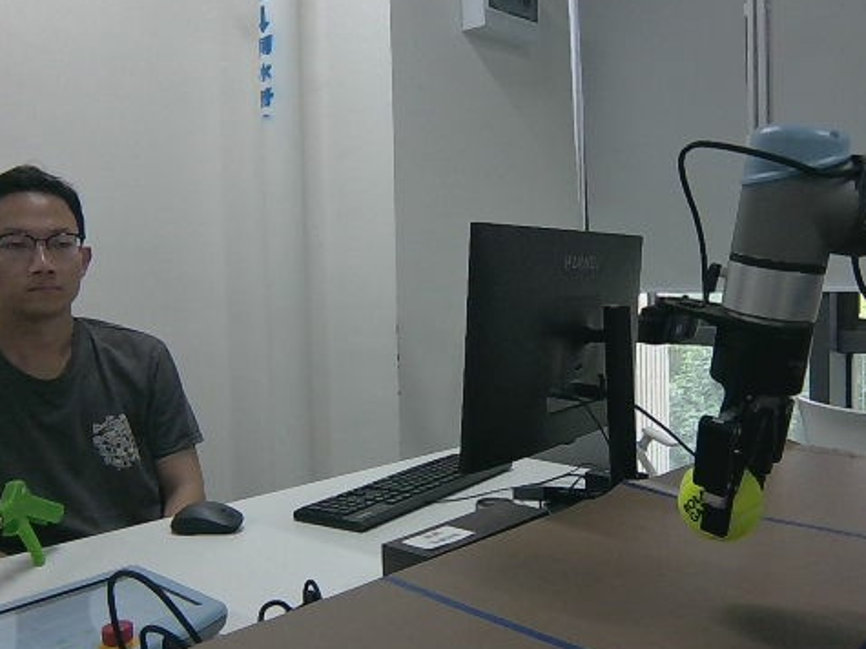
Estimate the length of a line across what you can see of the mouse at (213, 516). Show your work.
Actual size ≈ 10.0 cm
Edges: (171, 519), (241, 515)
Size in the image = √((241 − 171)² + (519 − 515)²) = 70 px
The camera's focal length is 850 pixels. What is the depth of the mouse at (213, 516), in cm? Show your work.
Distance from the camera = focal length × actual size / size in the image = 850 × 10.0 / 70 = 121.4 cm
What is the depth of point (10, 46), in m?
2.224
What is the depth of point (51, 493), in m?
1.442
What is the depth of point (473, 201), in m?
2.661
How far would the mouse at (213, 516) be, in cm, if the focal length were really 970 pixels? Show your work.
Distance from the camera = focal length × actual size / size in the image = 970 × 10.0 / 70 = 138.6 cm
